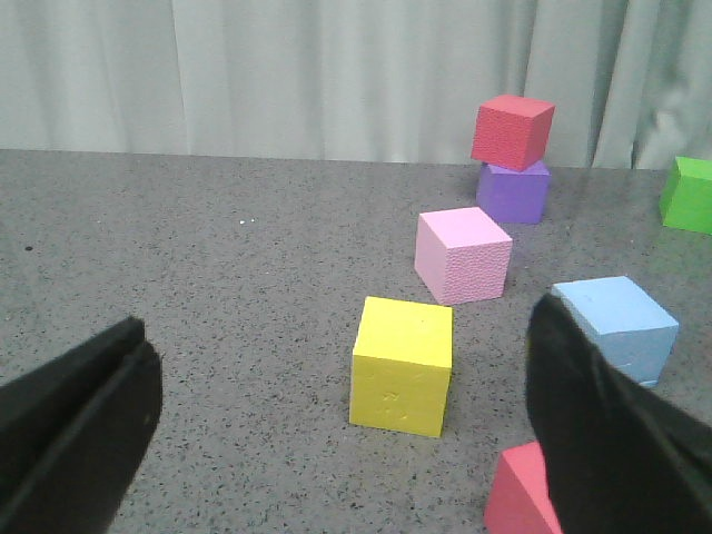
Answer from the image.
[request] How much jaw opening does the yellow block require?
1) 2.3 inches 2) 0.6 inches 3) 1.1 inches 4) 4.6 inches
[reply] 1
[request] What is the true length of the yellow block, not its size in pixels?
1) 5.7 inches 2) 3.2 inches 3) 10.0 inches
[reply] 2
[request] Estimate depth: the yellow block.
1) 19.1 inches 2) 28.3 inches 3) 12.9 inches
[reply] 3
